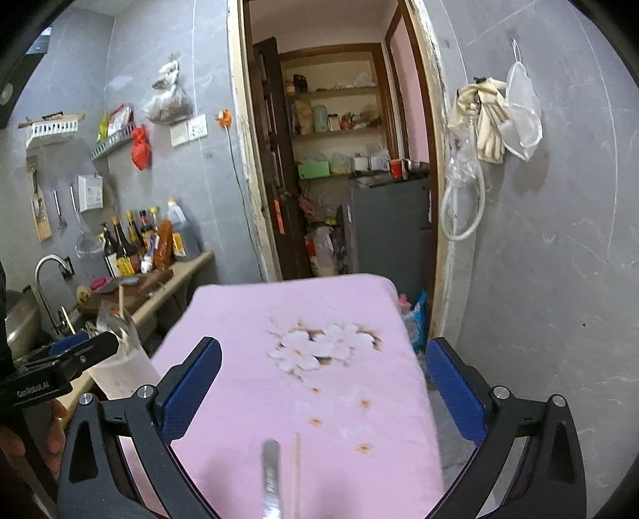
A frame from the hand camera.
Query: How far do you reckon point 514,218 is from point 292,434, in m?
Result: My estimate is 0.76m.
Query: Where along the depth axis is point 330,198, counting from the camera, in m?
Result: Depth: 2.07m.
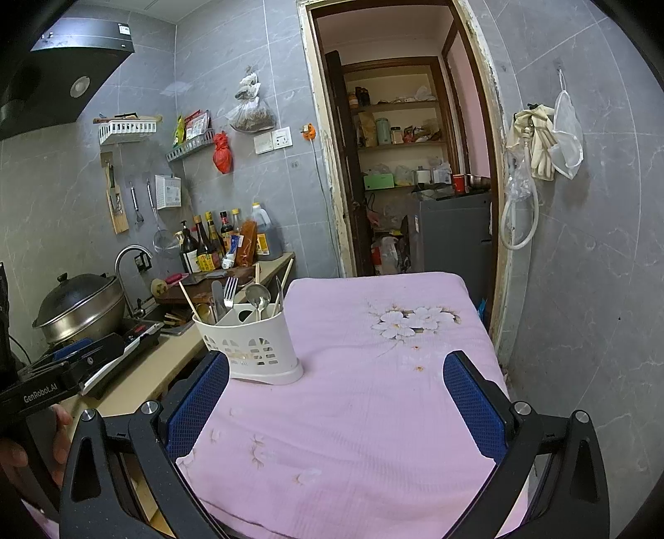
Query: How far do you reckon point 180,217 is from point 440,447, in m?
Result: My estimate is 1.31m.
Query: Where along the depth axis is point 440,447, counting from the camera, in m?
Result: Depth: 0.24m.
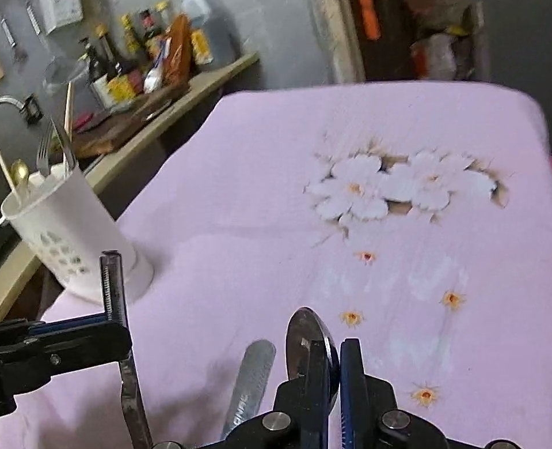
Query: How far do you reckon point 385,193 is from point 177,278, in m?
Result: My estimate is 0.20m.
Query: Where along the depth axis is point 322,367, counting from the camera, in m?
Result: Depth: 0.10m.
